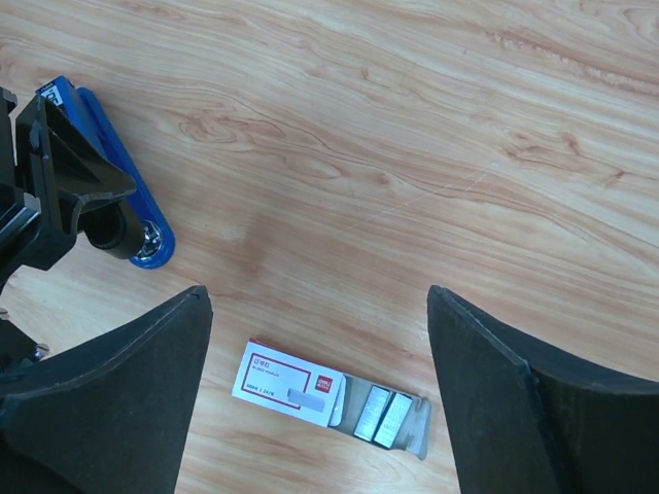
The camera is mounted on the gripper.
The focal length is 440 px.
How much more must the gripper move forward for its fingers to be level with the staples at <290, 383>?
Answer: It's 3.7 centimeters.
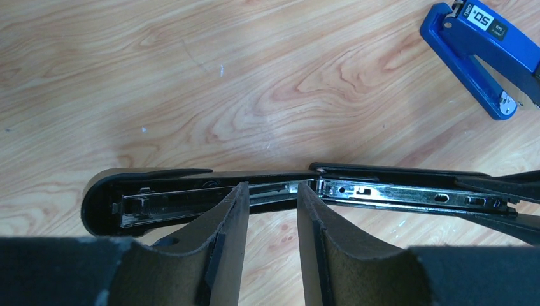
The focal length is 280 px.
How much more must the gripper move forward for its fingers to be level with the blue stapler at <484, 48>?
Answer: It's 12.9 centimeters.
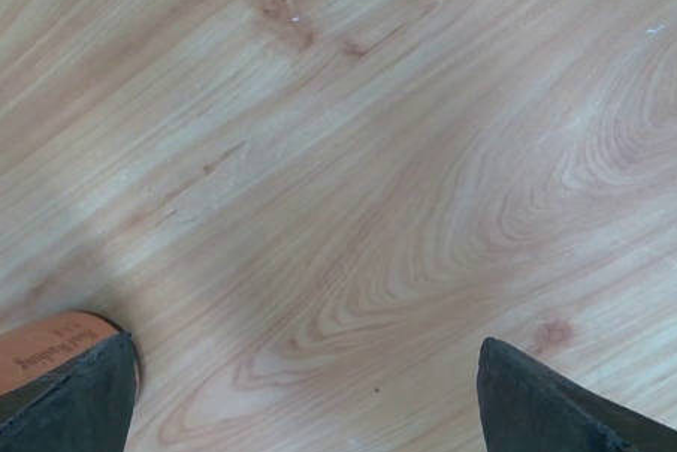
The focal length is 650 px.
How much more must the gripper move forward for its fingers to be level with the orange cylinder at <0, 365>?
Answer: It's 2.4 centimeters.
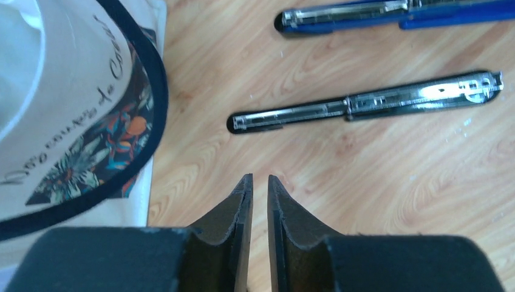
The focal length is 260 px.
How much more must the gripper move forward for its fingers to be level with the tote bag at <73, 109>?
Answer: It's 6.5 centimeters.
